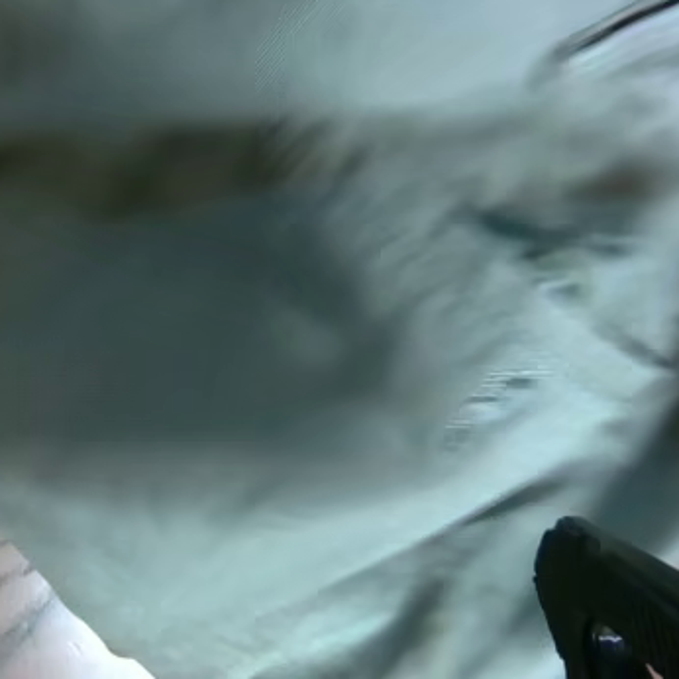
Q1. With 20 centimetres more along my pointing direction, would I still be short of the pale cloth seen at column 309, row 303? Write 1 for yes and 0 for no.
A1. 0

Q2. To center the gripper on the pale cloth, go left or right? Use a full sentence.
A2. The pale cloth is positioned to the gripper's right.

